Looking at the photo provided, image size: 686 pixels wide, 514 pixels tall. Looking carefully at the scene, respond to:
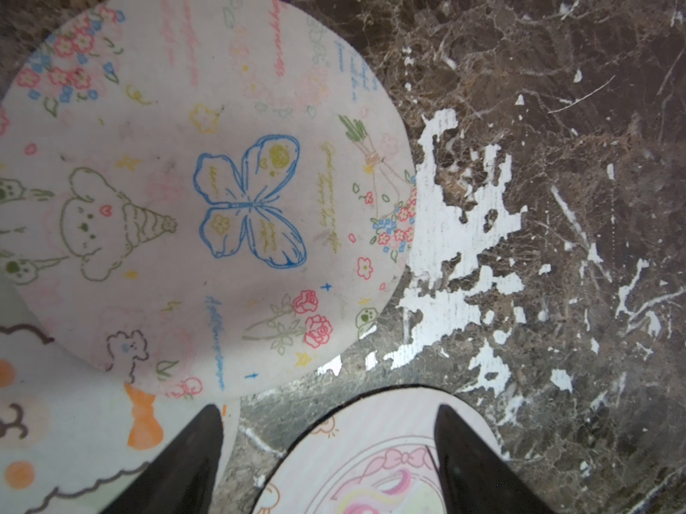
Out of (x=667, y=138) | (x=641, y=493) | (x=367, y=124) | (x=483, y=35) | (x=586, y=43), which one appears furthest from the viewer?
(x=641, y=493)

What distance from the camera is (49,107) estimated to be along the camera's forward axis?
0.103 metres

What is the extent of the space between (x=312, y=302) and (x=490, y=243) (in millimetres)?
119

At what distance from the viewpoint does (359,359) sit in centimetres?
16.2

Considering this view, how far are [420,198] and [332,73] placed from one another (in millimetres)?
76

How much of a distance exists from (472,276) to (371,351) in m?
0.077

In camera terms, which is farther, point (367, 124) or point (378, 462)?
point (378, 462)

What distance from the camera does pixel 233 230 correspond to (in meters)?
0.129

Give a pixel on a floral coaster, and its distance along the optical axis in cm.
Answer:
(200,200), 12.4 cm

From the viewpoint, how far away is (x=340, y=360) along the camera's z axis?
15.8 cm

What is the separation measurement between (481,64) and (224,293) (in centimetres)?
18.5

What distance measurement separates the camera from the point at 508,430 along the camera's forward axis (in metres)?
0.207

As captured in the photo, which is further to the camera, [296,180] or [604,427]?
[604,427]

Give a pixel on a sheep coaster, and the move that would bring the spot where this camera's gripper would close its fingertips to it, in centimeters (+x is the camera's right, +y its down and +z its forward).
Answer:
[13,423], offset (-12.7, 1.2, 1.3)

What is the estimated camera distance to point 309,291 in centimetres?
14.5

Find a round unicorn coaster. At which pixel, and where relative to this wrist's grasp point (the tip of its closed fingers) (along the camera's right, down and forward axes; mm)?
(369,467), offset (20, 64, 73)

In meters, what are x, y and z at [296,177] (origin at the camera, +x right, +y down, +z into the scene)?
(-0.023, -0.036, 0.138)

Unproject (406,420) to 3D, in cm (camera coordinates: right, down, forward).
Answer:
(3.7, 9.1, 17.4)

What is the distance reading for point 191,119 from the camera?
0.120 metres

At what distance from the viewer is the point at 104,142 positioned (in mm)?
110
